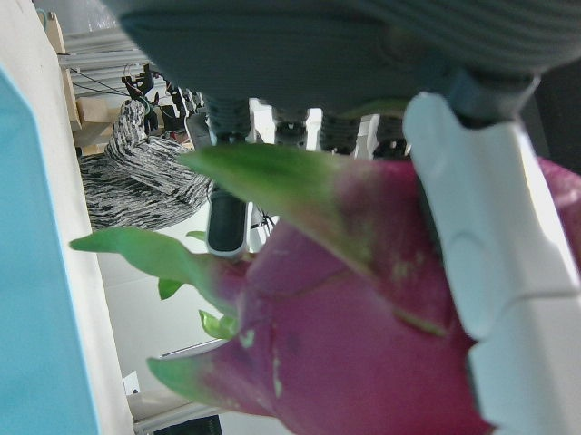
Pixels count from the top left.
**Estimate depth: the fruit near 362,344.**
0.094 m

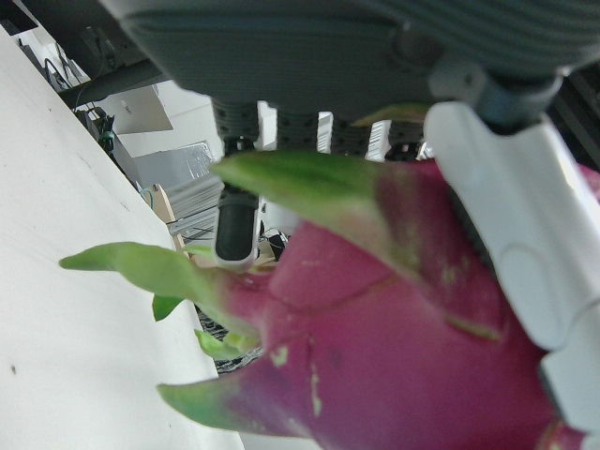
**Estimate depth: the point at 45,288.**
0.421 m

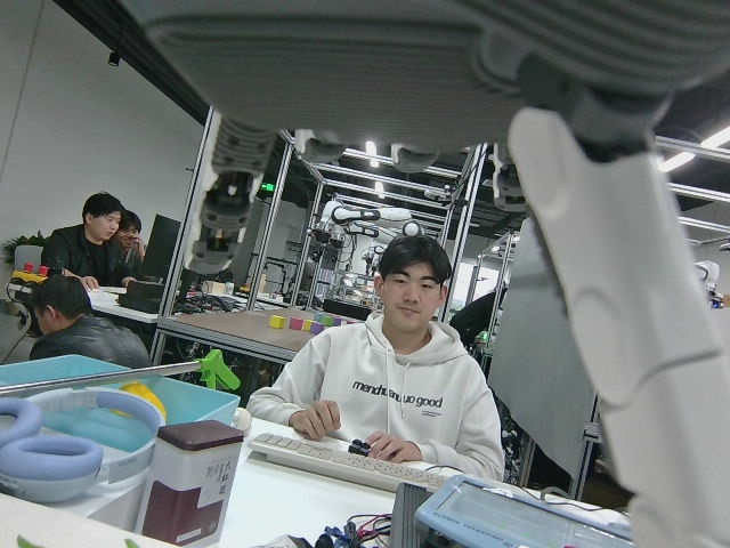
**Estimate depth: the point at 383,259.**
1.346 m

